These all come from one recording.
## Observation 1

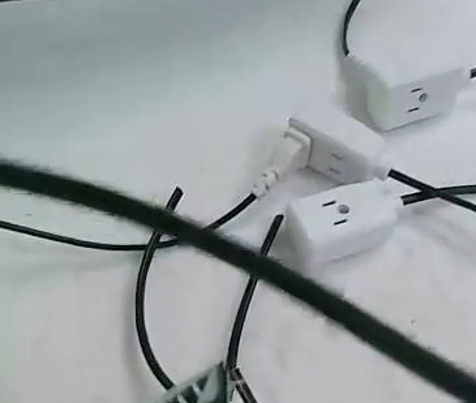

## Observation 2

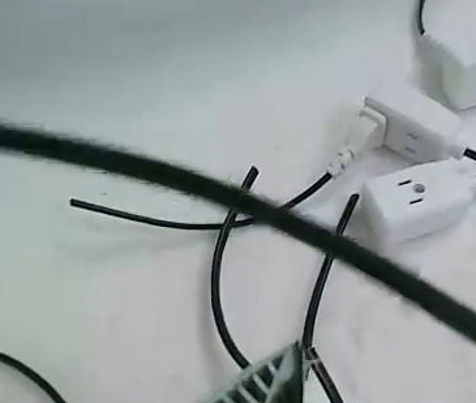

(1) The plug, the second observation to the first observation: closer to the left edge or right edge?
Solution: left edge
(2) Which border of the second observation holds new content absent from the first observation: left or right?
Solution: left
